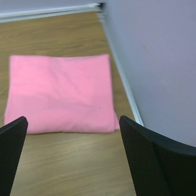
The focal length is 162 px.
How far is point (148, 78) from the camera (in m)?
0.357
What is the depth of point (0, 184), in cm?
10.0
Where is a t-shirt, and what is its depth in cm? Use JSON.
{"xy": [61, 94], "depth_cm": 39.6}
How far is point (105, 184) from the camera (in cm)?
33.1
